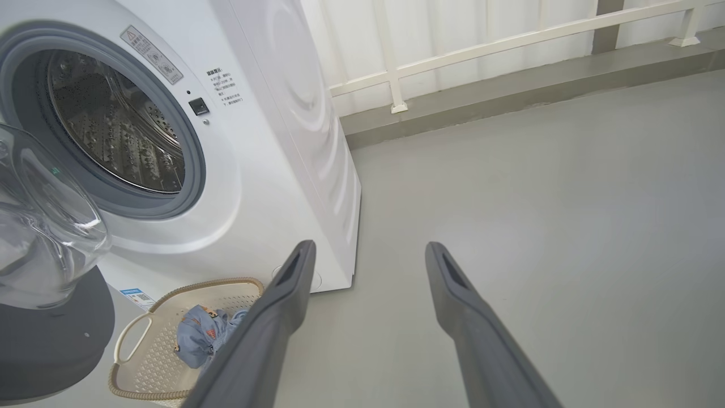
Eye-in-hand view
Ranking point (364,70) and point (263,105) by distance from the camera, which comes out farther? point (364,70)
Depth of point (353,167) from the viewer? In cm, please. 83
I need to know: is point (153,202) nearer the camera than point (631,20) is? yes
Work out which of point (203,304) and point (48,143) is closer to the camera. point (48,143)
How far is point (153,202) away from point (48,143)? In cm, please. 19
